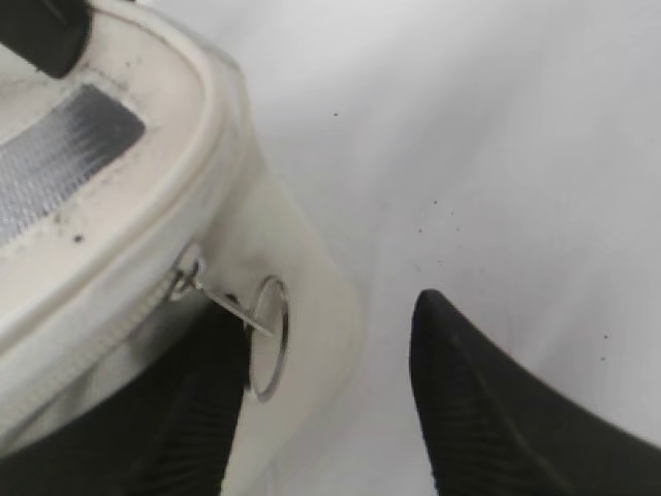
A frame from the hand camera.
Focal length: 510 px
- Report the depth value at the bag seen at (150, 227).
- 7.9cm
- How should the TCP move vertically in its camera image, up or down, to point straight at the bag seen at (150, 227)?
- up
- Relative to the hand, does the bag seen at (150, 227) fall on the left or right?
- left
